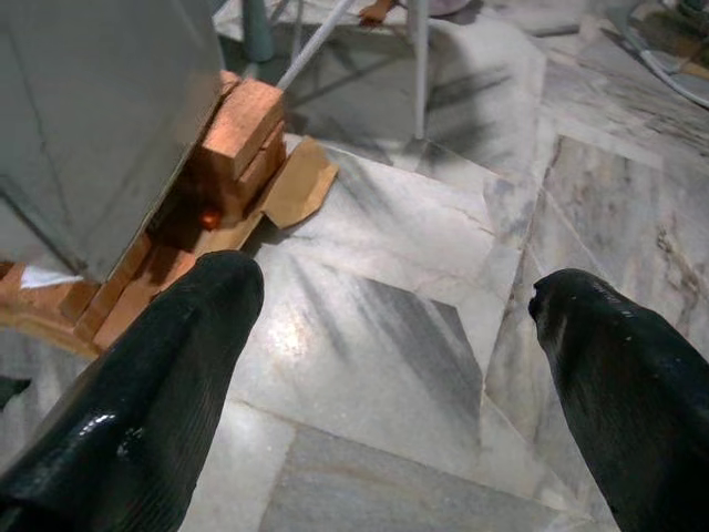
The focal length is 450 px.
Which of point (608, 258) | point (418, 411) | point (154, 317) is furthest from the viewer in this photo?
point (608, 258)

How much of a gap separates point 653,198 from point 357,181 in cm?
75.8

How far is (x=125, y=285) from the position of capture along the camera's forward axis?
0.77 m

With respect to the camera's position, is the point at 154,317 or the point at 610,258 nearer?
the point at 154,317

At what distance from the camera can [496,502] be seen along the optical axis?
748 mm

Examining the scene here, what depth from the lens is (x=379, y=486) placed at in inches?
28.99

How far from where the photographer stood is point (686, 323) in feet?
3.14

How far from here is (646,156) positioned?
1.20 metres

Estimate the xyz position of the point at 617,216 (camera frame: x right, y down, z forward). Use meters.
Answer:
(0.644, -0.111, 1.080)

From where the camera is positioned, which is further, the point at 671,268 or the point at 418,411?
the point at 671,268

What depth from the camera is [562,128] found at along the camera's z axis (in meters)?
1.21

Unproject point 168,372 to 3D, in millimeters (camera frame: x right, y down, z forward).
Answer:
(-25, 15, 61)

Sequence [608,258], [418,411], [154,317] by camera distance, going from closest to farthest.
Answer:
[154,317]
[418,411]
[608,258]

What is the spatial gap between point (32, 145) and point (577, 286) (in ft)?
1.66

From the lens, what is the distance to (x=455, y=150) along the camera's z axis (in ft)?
3.67

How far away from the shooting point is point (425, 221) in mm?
1003

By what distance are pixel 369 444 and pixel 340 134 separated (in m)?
0.71

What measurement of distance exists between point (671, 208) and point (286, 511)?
112.9cm

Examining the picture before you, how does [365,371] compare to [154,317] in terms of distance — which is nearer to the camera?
[154,317]

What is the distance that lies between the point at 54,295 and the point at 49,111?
29.6 cm

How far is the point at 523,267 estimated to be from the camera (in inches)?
38.43

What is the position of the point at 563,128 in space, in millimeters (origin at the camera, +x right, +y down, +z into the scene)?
(573, -366, 1209)

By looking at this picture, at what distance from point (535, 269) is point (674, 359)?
97.8 centimetres
